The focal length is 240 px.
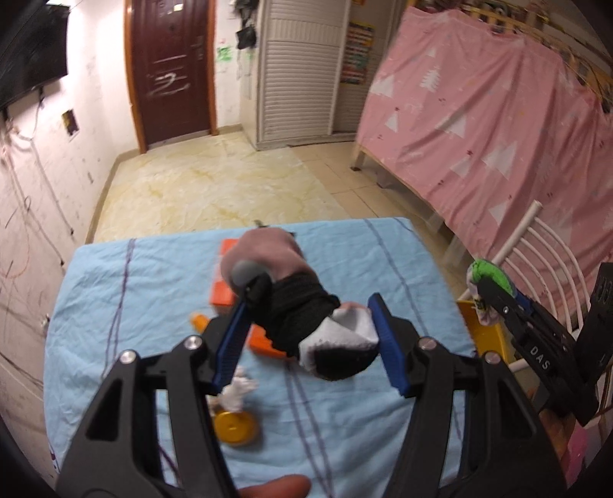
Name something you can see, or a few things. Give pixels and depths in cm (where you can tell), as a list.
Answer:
- pink-draped bed [479,146]: 99.5 cm
- crumpled white tissue [238,391]: 16.1 cm
- yellow bin [487,337]: 38.9 cm
- blue-covered table [153,268]: 26.3 cm
- orange thread spool [234,425]

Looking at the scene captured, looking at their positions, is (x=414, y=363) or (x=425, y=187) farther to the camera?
(x=425, y=187)

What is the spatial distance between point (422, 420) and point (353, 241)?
11.87 inches

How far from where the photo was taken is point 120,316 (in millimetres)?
209

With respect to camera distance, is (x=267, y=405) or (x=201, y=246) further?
(x=201, y=246)

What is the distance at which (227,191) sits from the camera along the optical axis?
1603mm

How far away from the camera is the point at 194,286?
25.8 cm

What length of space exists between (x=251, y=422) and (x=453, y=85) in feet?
5.413

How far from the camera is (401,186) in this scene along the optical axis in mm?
1803

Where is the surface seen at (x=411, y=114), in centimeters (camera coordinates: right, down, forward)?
(66.5, -84.1, 128.9)

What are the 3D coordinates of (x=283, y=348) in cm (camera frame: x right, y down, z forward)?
(-1.2, 4.7, 9.7)

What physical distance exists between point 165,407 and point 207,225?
133.8 cm

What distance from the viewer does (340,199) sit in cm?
166.6

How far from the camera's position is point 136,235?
1232 millimetres

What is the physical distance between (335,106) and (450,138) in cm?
130.7

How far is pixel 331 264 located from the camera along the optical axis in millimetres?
306

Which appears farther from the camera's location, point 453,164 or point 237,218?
point 237,218

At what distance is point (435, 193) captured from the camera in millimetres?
1296
